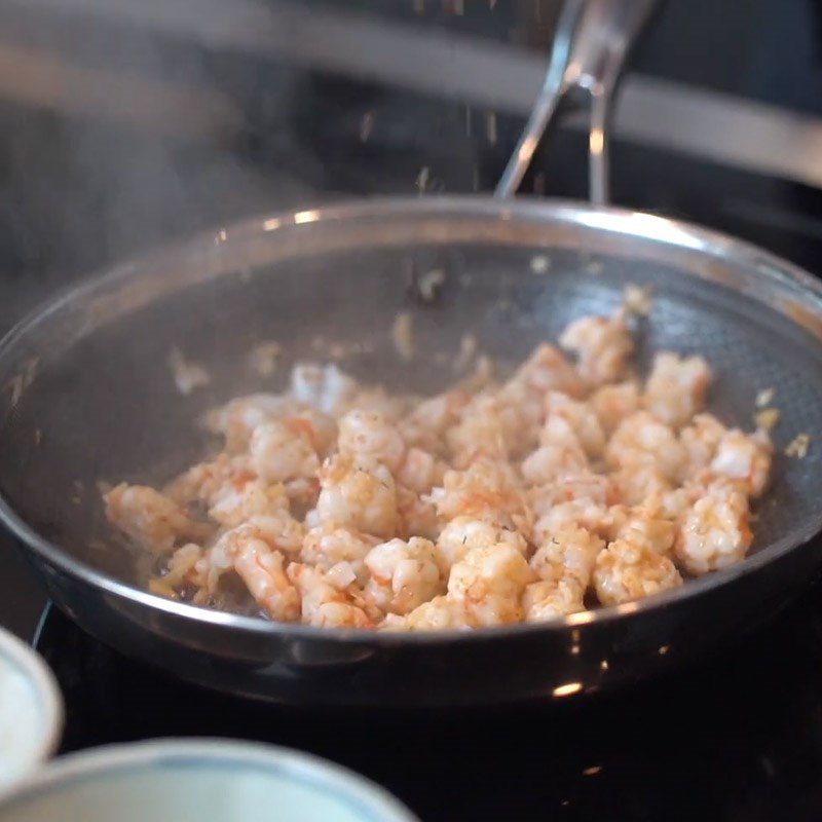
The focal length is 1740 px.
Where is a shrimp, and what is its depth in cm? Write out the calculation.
Location: (151, 518)
Opposite edges: (104, 497), (204, 537)
Size in the image = √((204 − 104)² + (537 − 497)²) = 108 px
True size ≈ 3.2 cm
Depth = focal length × true size ÷ size in the image = 1740 × 3.2 ÷ 108 = 51.6 cm
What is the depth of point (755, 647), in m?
0.475
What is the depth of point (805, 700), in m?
0.460
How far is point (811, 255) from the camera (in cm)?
65.2
